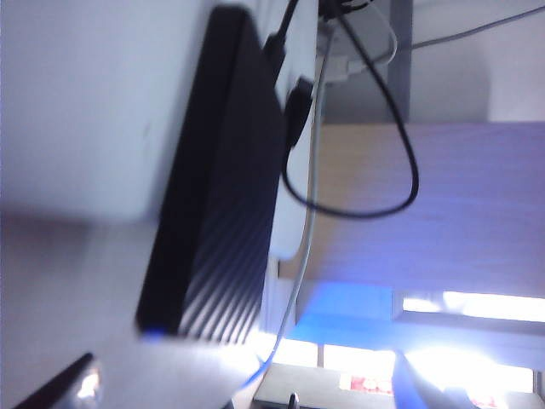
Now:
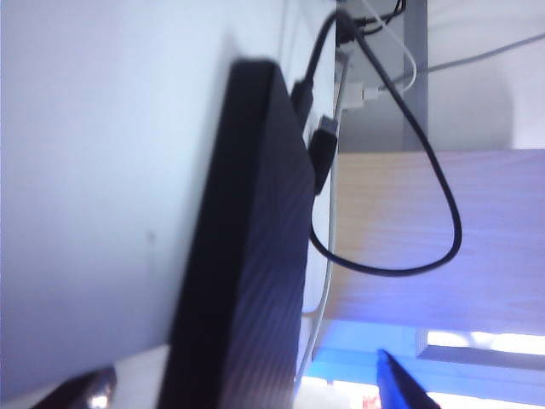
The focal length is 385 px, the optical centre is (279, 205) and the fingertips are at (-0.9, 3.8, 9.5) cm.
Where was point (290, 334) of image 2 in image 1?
[259, 251]
